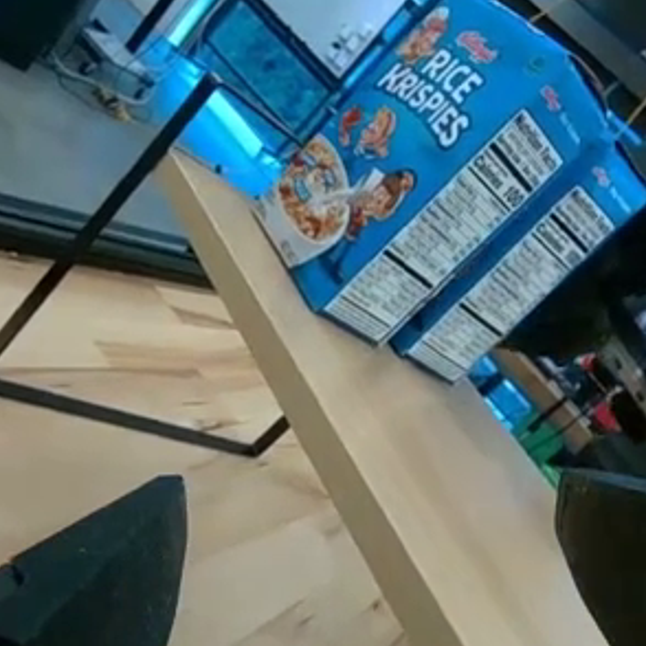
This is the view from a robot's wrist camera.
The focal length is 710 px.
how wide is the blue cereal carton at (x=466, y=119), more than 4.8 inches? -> No.
